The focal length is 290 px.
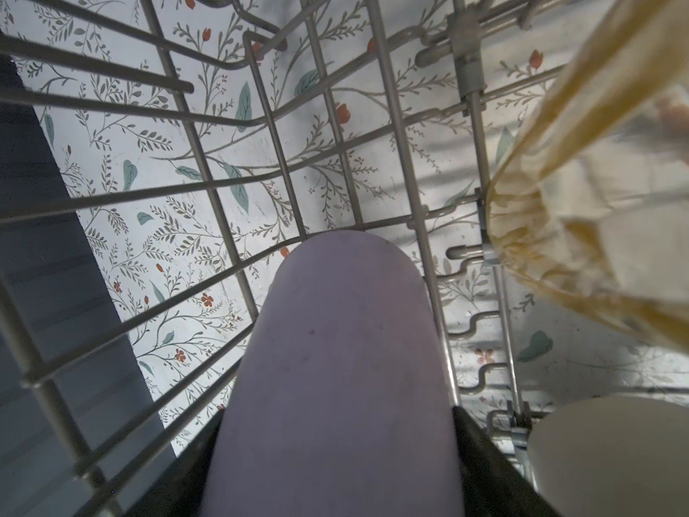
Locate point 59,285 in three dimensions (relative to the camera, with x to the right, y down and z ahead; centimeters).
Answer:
(-36.5, 3.2, 36.2)

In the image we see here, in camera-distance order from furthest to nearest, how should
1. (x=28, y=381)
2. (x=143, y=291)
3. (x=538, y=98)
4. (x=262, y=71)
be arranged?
(x=143, y=291), (x=262, y=71), (x=538, y=98), (x=28, y=381)

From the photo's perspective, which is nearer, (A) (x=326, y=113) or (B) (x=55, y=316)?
(A) (x=326, y=113)

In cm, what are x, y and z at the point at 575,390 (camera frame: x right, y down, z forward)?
(14.1, 7.5, 18.0)

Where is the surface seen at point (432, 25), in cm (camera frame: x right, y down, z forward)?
(4.6, -11.6, 15.5)

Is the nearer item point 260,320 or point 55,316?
point 260,320

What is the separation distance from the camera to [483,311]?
0.611 ft

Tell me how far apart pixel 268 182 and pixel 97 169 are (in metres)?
0.206

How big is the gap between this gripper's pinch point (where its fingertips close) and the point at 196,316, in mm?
245

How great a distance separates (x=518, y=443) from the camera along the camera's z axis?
0.174 meters

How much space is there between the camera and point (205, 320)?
0.943ft

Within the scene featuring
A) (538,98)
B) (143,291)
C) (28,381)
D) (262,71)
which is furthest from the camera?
(143,291)

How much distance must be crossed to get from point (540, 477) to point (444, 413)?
8.7 cm

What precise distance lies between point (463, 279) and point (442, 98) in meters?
0.101

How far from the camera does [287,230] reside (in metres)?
0.225

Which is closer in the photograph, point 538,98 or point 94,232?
point 538,98

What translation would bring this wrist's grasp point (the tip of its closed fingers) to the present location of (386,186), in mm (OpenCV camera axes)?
(29, -94, 92)

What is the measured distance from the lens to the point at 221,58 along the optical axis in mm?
205

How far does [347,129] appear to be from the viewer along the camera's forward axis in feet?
0.613

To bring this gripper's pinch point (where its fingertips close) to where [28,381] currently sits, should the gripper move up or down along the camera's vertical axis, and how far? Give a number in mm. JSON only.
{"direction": "up", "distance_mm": 20}

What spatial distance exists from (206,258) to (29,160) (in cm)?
30.4

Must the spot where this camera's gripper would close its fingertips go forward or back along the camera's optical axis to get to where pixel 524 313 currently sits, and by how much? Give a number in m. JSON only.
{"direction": "forward", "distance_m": 0.083}

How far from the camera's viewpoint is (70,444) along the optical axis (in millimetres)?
80

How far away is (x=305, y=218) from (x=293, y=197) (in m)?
0.017

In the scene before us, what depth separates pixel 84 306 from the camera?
0.381 meters

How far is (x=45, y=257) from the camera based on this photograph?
353mm

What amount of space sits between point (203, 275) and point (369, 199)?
7.00 inches
